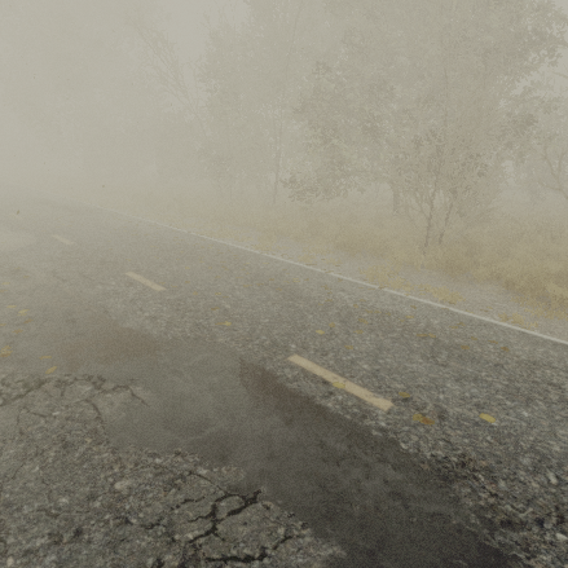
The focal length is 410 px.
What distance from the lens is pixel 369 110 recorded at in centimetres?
1402

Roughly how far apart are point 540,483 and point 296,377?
257 centimetres

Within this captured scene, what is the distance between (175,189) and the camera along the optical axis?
1056 inches

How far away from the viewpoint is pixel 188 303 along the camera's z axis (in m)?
7.36

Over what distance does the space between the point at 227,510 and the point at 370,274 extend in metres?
6.80

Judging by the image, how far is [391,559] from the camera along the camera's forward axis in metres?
3.01

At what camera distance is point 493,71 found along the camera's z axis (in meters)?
12.0

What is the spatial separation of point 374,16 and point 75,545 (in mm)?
16072

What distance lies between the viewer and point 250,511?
3.40m

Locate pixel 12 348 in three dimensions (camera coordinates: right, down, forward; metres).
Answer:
(-3.64, 0.82, 5.89)

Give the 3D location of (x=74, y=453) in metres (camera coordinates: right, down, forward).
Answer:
(-1.87, 1.49, 4.03)

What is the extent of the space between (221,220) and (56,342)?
11041 millimetres

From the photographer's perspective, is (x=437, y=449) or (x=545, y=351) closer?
(x=437, y=449)

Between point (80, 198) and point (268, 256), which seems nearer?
point (268, 256)

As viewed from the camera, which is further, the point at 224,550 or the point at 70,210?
the point at 70,210

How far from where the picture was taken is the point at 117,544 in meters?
3.20

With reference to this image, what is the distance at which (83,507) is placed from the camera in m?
3.49

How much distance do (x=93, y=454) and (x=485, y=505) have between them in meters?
3.34

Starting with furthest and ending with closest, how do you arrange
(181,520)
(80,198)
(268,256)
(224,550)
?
1. (80,198)
2. (268,256)
3. (181,520)
4. (224,550)

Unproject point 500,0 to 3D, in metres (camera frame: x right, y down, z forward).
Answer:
(6.57, -8.61, 11.33)

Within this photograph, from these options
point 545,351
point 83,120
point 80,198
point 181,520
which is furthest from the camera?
point 83,120

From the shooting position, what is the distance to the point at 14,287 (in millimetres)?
8116

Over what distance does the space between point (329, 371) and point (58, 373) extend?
3269mm
